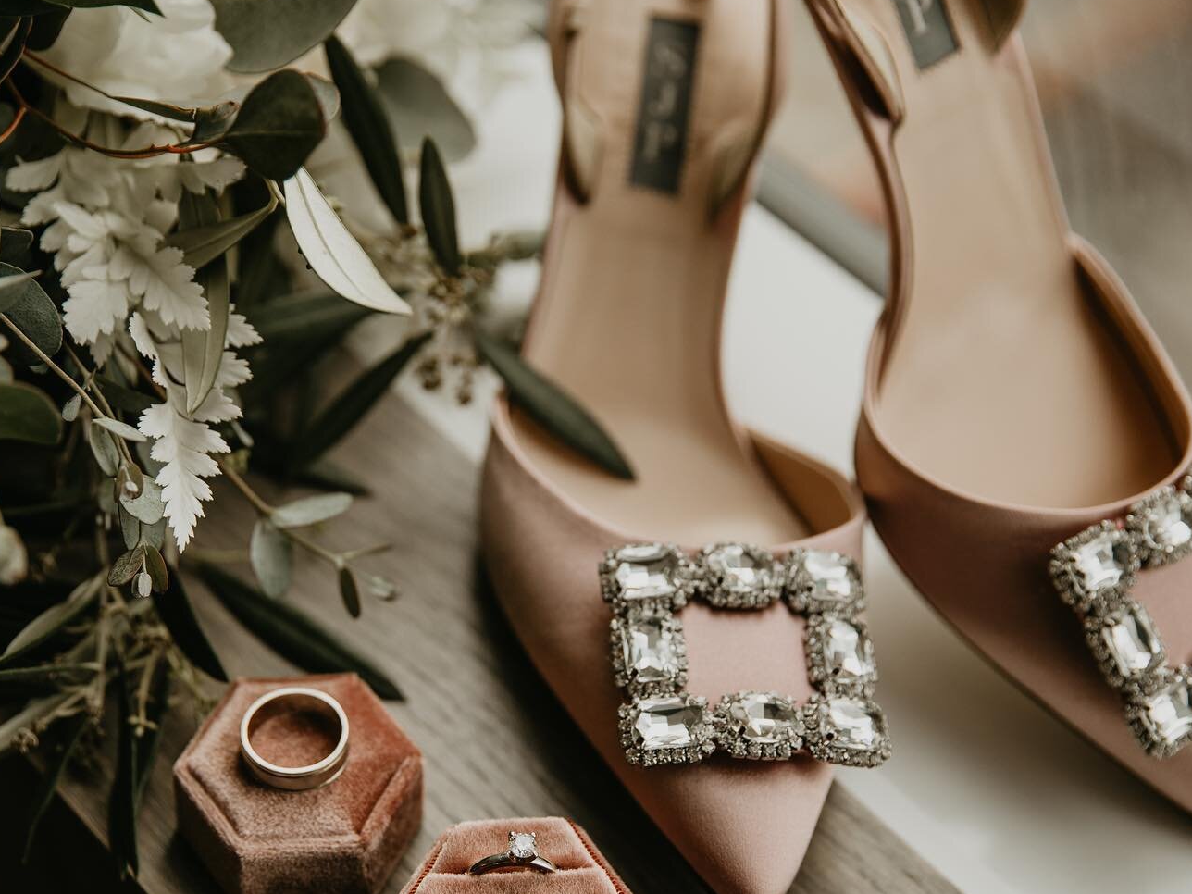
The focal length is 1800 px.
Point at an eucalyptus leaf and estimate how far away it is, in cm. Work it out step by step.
Location: (292, 632)
Endpoints: (202, 577), (402, 699)
Span in pixels = sqrt((402 - 202)^2 + (699 - 577)^2) = 234 px
Real span ≈ 4.8 cm
Depth = focal length * real span / span in pixels = 1800 * 4.8 / 234 = 36.9 cm
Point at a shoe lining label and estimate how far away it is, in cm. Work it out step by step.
Location: (664, 103)
Endpoints: (653, 190), (674, 18)
Span in pixels = sqrt((674 - 653)^2 + (190 - 18)^2) = 173 px
Real span ≈ 4.2 cm
Depth = focal length * real span / span in pixels = 1800 * 4.2 / 173 = 43.7 cm
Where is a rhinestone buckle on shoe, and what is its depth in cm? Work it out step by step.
Location: (740, 713)
Endpoints: (604, 599), (882, 713)
Span in pixels = sqrt((882 - 604)^2 + (713 - 599)^2) = 300 px
Real span ≈ 5.8 cm
Depth = focal length * real span / span in pixels = 1800 * 5.8 / 300 = 34.8 cm
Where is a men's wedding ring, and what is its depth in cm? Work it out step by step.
Location: (287, 707)
Endpoints: (247, 708), (344, 767)
Span in pixels = sqrt((344 - 247)^2 + (767 - 708)^2) = 114 px
Real span ≈ 2.1 cm
Depth = focal length * real span / span in pixels = 1800 * 2.1 / 114 = 33.2 cm
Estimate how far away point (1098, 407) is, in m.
0.395
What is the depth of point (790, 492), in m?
0.402
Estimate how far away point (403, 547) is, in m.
0.405
